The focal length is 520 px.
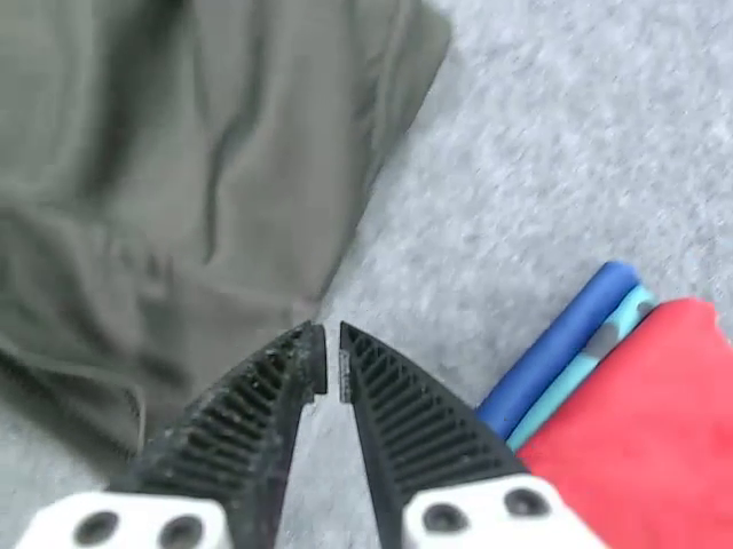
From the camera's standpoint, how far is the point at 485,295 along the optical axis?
0.244m

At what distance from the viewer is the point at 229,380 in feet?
0.349

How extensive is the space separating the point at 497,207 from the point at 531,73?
0.209ft

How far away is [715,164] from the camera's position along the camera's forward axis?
27.5 centimetres

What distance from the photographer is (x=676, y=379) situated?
21.8 cm

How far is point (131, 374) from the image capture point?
0.205 meters

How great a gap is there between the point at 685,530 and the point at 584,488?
6.1cm

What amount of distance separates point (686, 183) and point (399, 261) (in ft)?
0.534

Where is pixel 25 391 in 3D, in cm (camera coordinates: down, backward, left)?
(4.6, -19.6, 12.5)

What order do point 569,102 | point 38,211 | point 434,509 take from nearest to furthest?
point 434,509
point 38,211
point 569,102

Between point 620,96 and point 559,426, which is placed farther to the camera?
point 620,96

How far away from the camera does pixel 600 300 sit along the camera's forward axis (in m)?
0.247

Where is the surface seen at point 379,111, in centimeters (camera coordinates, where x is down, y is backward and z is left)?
(-6.8, -22.4, -0.9)

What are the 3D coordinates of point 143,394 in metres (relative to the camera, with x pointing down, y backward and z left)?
(0.050, -0.207, 0.086)

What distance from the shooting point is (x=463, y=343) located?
0.796 feet

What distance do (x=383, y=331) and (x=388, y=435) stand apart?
0.451 feet

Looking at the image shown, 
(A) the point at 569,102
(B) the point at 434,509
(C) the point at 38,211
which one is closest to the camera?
(B) the point at 434,509

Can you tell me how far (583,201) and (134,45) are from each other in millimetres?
209

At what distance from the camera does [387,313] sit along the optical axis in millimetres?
232

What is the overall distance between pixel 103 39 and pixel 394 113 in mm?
116

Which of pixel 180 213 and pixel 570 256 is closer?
pixel 180 213

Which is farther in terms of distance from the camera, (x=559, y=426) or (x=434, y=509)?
(x=559, y=426)

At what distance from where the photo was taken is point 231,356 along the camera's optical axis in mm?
215
